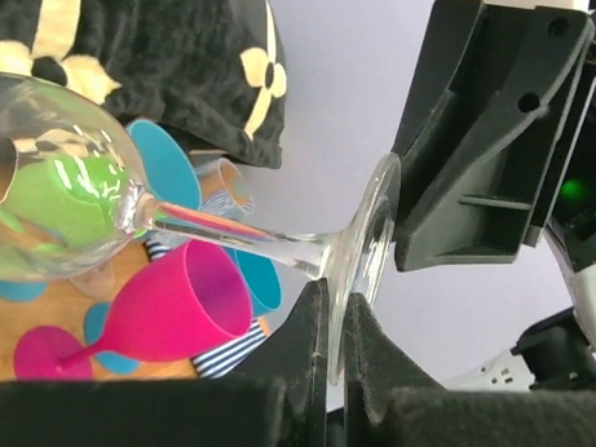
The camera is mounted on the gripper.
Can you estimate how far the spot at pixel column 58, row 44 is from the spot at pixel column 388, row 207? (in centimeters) It comes to 32.7 cm.
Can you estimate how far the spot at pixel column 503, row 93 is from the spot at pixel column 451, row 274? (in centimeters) It comes to 68.2 cm.
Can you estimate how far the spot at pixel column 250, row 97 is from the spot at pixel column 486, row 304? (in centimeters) It comes to 49.7 cm.
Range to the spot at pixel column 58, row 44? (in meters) Roughly 0.388 m.
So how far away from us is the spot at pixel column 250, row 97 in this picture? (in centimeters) The spot at pixel column 250, row 97 sits about 67.3 cm away.
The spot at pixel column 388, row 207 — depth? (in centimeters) It's roughly 16.8 cm from the lens.
